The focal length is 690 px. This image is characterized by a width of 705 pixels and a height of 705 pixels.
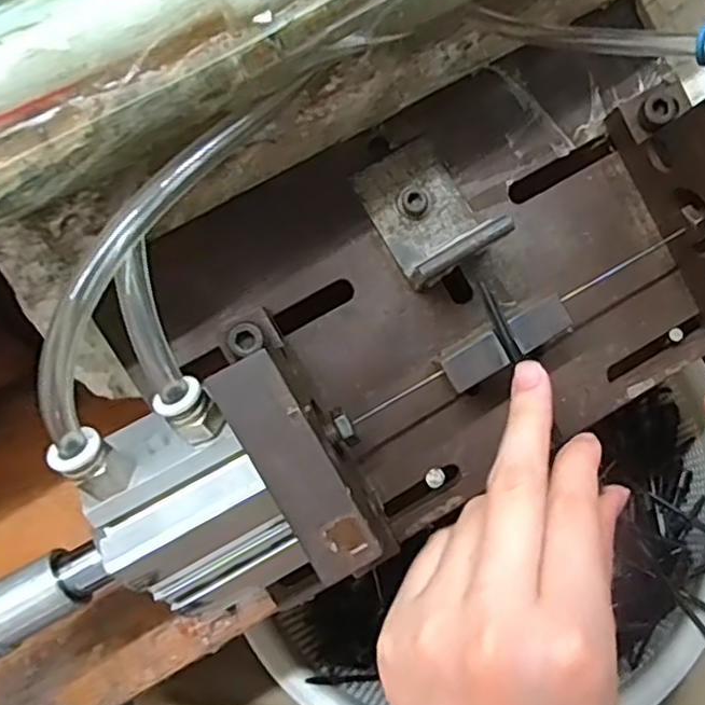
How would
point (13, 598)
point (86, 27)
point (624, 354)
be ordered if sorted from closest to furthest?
point (86, 27) < point (13, 598) < point (624, 354)

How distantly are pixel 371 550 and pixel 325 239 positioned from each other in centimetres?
12.5

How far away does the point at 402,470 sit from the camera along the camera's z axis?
0.898 feet

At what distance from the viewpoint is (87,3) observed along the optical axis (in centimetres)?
18.1

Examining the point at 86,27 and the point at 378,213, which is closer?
the point at 86,27

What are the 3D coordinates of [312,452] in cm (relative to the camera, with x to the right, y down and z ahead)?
(-0.9, 2.9, 20.4)

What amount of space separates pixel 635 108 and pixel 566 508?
156 millimetres

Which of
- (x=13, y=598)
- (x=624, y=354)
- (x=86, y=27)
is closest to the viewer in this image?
(x=86, y=27)

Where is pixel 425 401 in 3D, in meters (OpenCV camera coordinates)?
(0.032, 0.020, 0.273)

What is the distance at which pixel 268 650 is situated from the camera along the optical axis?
458mm

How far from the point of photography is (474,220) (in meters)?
0.268

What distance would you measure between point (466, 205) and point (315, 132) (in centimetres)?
6.9

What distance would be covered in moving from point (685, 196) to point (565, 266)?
0.054m

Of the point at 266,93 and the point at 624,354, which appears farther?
the point at 624,354

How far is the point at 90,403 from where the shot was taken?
0.703 ft

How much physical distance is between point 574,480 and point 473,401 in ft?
0.244

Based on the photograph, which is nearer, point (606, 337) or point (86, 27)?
point (86, 27)

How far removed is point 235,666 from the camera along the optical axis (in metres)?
0.464

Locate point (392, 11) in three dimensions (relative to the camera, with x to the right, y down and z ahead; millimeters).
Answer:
(14, -98, 202)

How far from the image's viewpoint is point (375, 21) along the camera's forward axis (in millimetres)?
202

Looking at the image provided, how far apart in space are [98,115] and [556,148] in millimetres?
167

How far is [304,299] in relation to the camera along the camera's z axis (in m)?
0.275

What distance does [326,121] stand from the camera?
0.944ft
